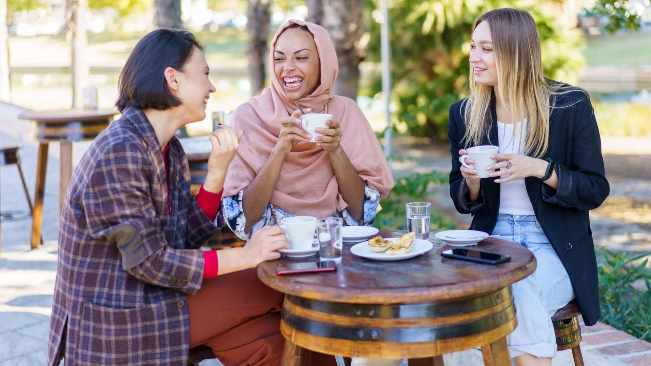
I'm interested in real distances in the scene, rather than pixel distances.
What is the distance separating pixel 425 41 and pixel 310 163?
9034mm

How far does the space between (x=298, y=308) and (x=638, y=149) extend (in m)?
9.76

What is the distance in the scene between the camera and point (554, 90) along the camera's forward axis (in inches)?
108

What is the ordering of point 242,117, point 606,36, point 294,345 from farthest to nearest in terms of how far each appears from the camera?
point 606,36
point 242,117
point 294,345

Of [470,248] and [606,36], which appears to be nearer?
[470,248]

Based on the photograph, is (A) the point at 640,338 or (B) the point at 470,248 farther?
(A) the point at 640,338

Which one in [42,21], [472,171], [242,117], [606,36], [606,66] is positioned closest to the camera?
[472,171]

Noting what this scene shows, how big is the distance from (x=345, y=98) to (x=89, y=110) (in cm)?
318

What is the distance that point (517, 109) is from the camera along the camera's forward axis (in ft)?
9.01

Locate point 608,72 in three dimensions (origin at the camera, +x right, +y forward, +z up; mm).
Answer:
(9641, 22109, 3767)

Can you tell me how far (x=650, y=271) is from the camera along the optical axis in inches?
171

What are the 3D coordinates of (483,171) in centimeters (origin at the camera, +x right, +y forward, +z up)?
(58, 240, 4)

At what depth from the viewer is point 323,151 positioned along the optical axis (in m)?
2.98

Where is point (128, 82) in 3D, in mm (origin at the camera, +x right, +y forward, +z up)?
(-673, 2217, 344)

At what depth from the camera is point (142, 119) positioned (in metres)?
2.19

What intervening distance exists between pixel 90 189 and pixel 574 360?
1.95 m

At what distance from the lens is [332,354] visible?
1.92 metres

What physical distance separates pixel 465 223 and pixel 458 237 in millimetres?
4844

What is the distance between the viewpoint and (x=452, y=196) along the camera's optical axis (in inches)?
112

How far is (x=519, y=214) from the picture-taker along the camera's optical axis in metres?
2.73

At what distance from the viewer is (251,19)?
10.5 metres

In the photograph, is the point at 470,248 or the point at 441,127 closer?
the point at 470,248

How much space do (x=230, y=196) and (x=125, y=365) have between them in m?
0.98
